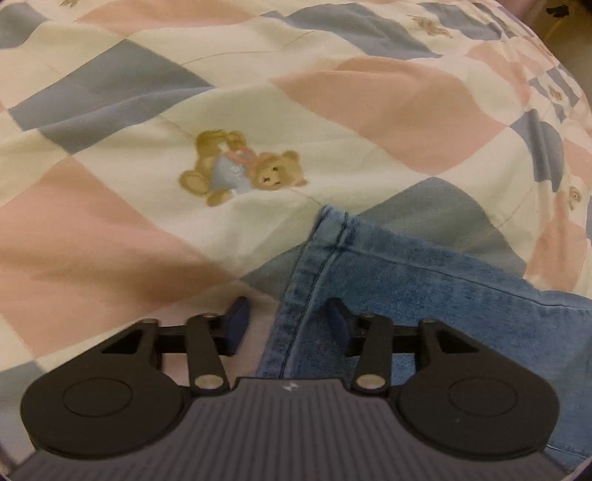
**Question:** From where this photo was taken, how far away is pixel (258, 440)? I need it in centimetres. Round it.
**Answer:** approximately 4 cm

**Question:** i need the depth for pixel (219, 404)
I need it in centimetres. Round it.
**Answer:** approximately 5 cm

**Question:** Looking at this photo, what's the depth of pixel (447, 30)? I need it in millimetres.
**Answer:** approximately 355 mm

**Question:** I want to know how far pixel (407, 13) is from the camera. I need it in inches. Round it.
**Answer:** approximately 14 in

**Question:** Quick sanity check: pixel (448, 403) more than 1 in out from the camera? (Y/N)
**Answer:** Y

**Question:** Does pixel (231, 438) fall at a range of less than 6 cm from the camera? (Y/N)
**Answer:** Y

